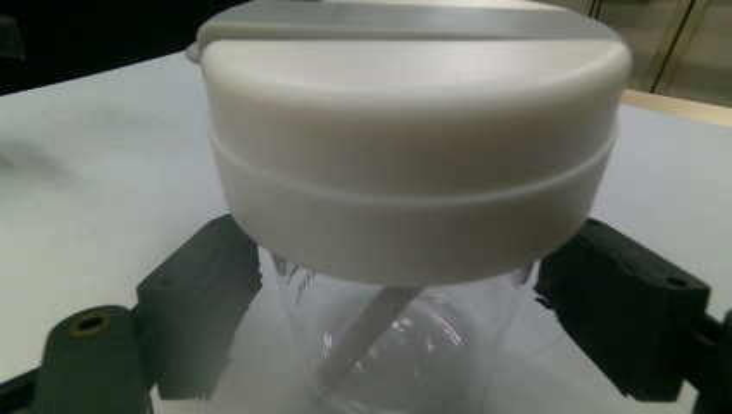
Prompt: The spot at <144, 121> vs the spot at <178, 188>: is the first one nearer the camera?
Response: no

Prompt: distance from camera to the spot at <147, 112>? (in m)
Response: 0.332

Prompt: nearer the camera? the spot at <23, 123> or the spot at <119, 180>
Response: spot at <119, 180>

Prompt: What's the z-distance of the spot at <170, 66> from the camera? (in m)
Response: 0.444

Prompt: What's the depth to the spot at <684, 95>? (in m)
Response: 1.146

